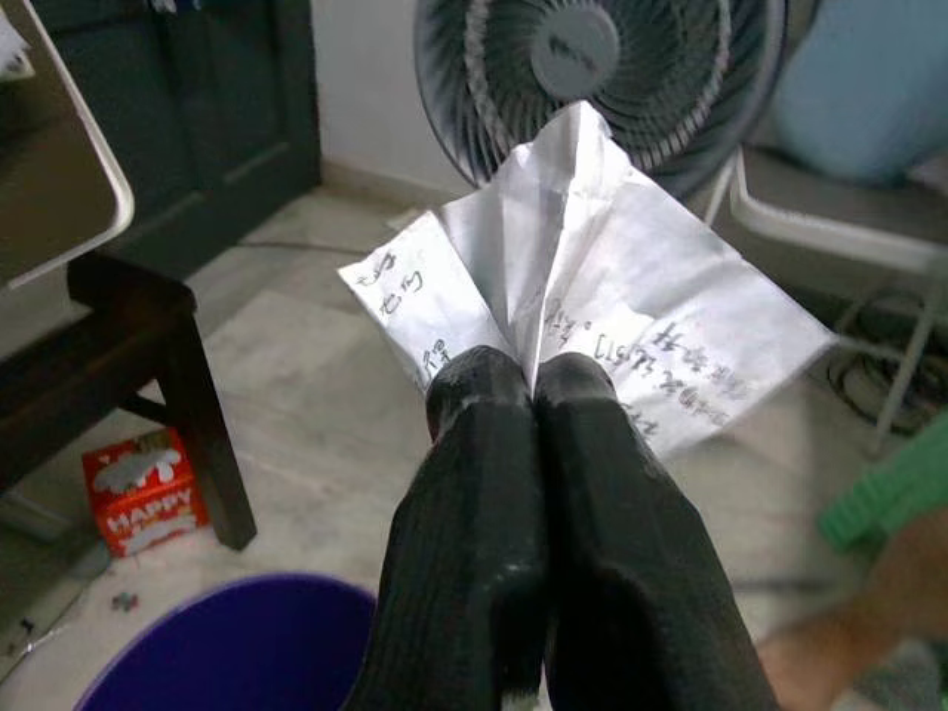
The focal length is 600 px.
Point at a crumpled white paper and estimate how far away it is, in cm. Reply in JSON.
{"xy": [578, 273], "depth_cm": 11.8}
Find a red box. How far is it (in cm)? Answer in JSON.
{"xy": [141, 486], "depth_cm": 79.1}
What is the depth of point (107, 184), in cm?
45.5
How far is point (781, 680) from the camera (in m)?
0.778
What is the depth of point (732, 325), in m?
0.118
